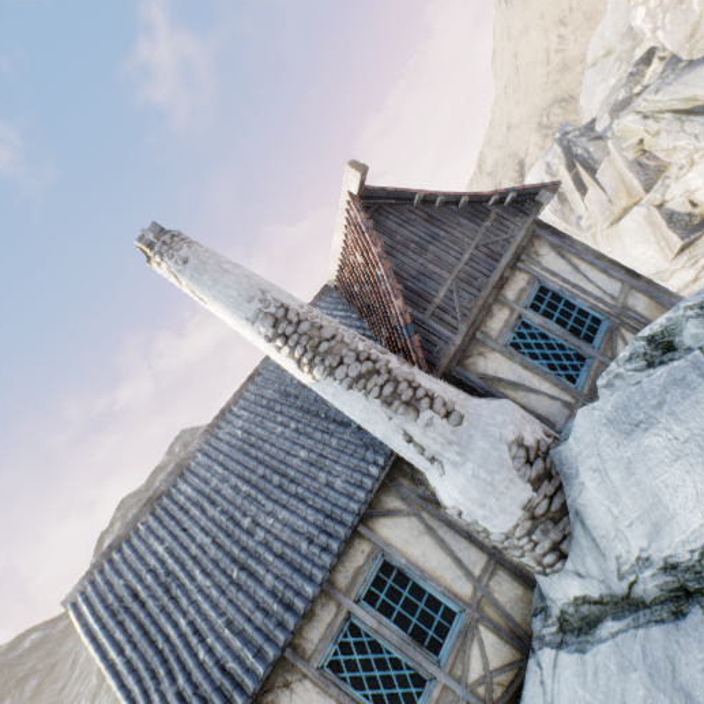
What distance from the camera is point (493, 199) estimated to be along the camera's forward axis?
7.90 metres

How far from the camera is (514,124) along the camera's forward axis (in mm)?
61792

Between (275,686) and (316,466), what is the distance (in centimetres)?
271

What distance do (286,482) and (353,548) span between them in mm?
1408

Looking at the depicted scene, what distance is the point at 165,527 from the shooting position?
24.0 feet

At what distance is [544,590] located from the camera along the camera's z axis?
573cm

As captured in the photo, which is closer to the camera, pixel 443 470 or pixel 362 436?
pixel 443 470

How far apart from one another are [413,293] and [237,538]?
15.2 feet

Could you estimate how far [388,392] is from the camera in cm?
584

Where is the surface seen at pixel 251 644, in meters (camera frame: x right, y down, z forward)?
(-1.23, 3.52, 5.35)

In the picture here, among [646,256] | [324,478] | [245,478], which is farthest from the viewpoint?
[646,256]

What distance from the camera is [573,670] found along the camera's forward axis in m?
4.83

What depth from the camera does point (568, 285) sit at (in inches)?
307

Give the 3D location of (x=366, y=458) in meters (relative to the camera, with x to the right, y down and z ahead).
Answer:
(0.20, 1.55, 6.51)

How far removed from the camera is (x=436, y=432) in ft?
18.8

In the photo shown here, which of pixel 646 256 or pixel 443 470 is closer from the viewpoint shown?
pixel 443 470

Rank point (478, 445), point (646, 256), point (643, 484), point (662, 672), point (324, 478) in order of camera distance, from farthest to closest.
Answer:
1. point (646, 256)
2. point (324, 478)
3. point (478, 445)
4. point (643, 484)
5. point (662, 672)

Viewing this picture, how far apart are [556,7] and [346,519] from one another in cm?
6786

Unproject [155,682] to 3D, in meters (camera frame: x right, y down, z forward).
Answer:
(-2.49, 4.16, 5.55)

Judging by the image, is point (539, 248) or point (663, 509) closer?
point (663, 509)

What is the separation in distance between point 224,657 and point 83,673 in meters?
81.2

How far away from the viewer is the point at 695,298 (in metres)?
4.52

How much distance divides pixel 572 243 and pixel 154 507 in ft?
29.7
